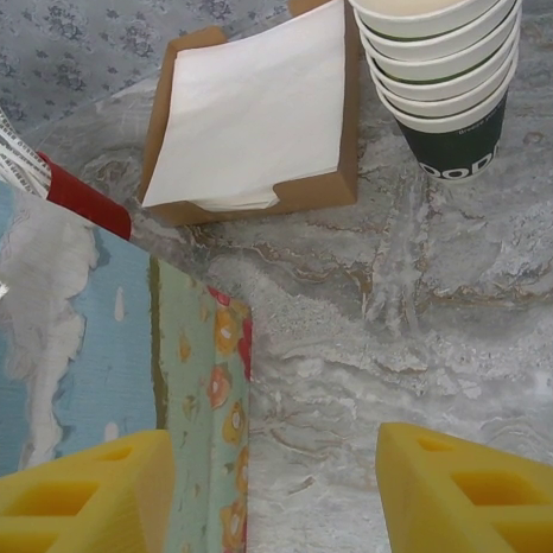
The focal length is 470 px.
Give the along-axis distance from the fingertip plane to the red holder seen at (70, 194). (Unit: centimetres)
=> about 37.6 cm
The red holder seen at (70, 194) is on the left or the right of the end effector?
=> left
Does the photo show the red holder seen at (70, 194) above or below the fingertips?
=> above
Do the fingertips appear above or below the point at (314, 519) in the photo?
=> above
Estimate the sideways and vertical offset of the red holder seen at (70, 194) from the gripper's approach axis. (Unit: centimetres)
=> left 19.5 cm / down 5.2 cm
